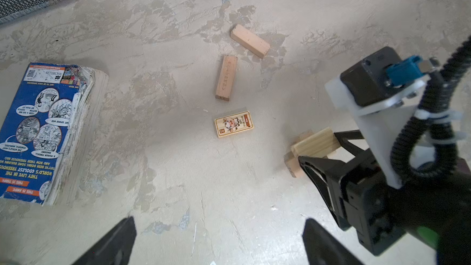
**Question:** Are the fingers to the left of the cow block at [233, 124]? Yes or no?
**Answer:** Yes

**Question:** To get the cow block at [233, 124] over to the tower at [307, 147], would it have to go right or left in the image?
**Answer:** right

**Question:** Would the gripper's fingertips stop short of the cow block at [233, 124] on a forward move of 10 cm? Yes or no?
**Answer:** Yes

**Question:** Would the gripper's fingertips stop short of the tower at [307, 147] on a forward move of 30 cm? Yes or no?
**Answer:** No

